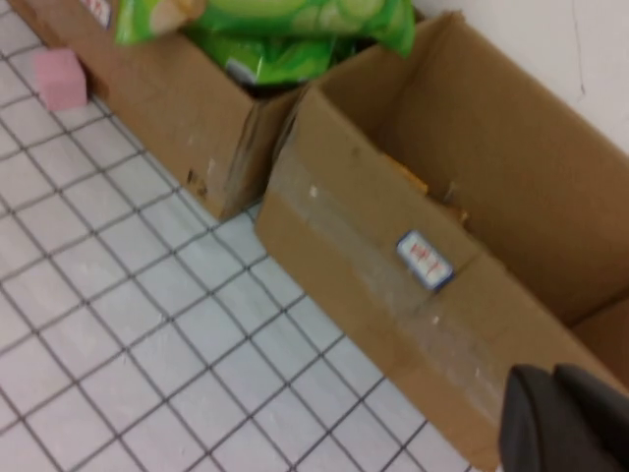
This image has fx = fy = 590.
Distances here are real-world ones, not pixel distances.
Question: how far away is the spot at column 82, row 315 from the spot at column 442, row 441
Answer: Approximately 0.296m.

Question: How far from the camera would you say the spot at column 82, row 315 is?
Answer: Maybe 0.436m.

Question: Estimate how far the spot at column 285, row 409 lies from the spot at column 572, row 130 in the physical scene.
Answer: Just about 0.305m.

